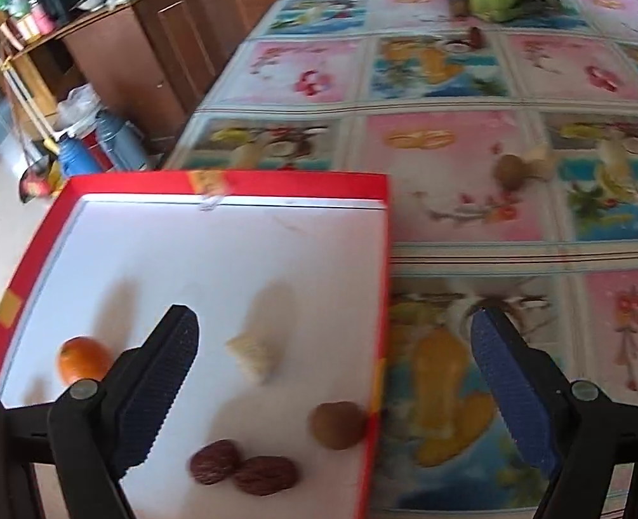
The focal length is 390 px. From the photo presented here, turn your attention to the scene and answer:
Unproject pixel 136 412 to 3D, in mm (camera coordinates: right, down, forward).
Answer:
(-39, 34, 74)

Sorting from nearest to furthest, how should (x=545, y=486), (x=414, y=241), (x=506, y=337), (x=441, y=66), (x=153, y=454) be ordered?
(x=506, y=337)
(x=545, y=486)
(x=153, y=454)
(x=414, y=241)
(x=441, y=66)

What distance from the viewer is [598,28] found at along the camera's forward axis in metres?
0.32

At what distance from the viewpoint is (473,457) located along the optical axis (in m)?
0.16

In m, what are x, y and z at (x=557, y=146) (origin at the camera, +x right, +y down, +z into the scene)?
(0.177, -0.079, 0.241)

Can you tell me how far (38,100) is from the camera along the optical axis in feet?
4.92

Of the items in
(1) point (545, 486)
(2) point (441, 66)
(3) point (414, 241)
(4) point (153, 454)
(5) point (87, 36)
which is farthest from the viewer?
(5) point (87, 36)

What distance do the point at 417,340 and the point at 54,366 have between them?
23.1 cm

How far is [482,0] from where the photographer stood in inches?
13.20

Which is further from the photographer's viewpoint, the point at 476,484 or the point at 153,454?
the point at 153,454

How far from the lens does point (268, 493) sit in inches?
6.02

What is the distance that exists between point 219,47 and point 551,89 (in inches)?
54.63

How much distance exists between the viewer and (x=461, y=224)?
22.8 centimetres

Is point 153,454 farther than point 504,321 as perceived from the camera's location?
Yes

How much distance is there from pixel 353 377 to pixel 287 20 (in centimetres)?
45.0

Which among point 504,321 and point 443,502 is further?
point 443,502

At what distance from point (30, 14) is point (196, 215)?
171.1 centimetres

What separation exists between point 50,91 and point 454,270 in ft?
6.80

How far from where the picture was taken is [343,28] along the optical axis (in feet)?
1.34

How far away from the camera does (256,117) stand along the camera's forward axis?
12.98 inches

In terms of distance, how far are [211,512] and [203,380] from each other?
7.3 cm

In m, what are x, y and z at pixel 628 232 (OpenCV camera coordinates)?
(0.196, -0.010, 0.191)

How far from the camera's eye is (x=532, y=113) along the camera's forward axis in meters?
0.27
